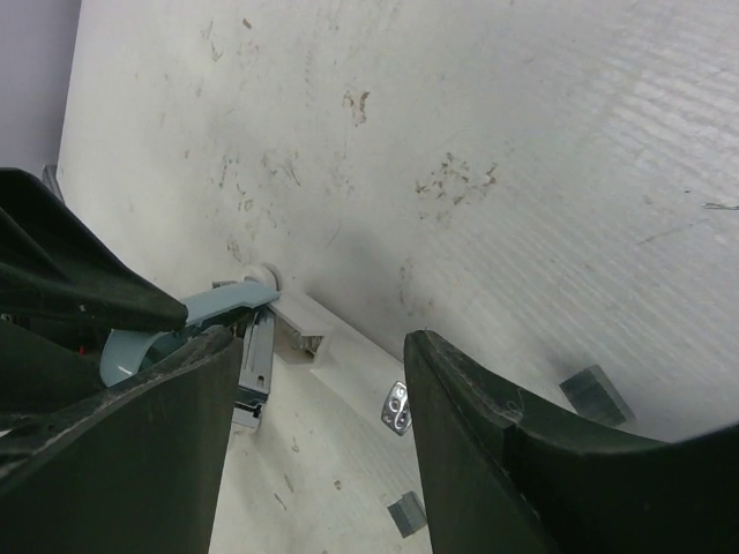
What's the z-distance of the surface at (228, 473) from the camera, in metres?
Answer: 0.336
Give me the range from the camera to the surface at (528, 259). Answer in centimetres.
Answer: 18.0
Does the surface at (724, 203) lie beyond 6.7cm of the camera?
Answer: Yep.
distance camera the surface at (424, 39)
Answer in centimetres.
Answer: 20.9
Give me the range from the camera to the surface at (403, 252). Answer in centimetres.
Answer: 22.0
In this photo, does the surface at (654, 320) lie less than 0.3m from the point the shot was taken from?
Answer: Yep.
